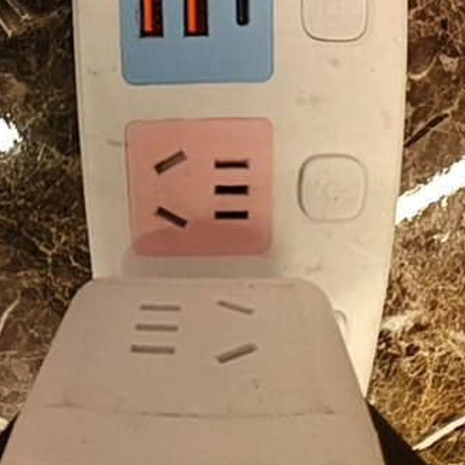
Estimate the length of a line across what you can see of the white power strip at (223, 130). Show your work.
True size: about 7.5 cm
Edge pixels: (81, 130), (401, 130)
Apparent size = 401 - 81 = 320 px
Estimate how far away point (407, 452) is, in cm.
6.2
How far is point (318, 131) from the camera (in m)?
0.108
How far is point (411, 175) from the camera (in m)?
0.140
